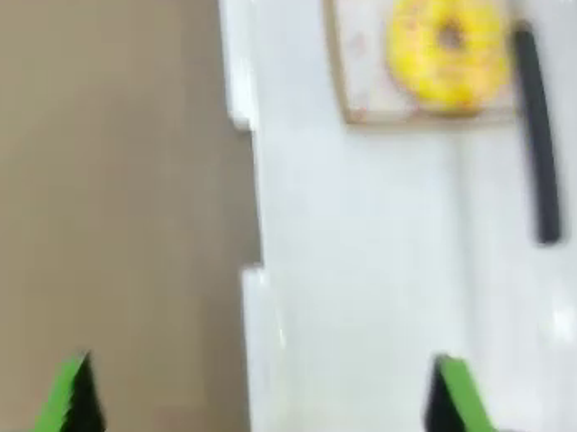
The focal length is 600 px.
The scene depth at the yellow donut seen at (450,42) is 404 millimetres.
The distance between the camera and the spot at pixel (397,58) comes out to 410 millimetres.
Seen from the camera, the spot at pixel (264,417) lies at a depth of 401 millimetres.
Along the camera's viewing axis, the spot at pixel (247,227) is 432 millimetres out.
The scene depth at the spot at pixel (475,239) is 426 millimetres.
